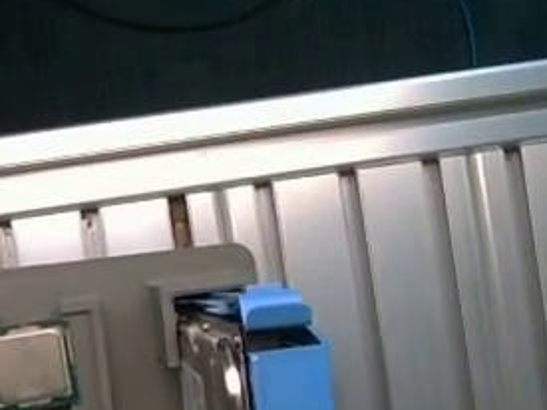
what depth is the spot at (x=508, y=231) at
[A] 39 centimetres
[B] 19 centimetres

A

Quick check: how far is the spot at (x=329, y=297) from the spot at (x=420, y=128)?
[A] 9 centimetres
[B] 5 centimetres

A

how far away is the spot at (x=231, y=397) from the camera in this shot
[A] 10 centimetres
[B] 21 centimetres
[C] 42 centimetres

B

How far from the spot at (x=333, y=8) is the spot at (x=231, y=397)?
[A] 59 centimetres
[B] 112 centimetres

B

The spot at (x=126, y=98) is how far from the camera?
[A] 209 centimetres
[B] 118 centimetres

B

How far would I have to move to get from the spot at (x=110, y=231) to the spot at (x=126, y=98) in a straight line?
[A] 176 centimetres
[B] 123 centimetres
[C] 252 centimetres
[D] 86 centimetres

D

